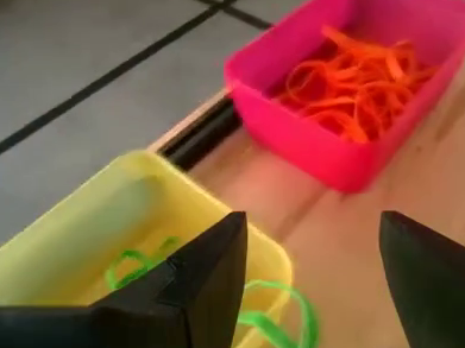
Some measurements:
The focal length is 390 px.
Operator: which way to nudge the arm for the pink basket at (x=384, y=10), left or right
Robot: right
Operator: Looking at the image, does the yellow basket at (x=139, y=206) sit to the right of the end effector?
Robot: no
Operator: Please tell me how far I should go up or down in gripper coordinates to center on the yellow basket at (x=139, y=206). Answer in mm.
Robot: down by 54 mm
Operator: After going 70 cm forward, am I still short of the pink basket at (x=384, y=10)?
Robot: no
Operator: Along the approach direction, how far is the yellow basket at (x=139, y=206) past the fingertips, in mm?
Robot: approx. 125 mm
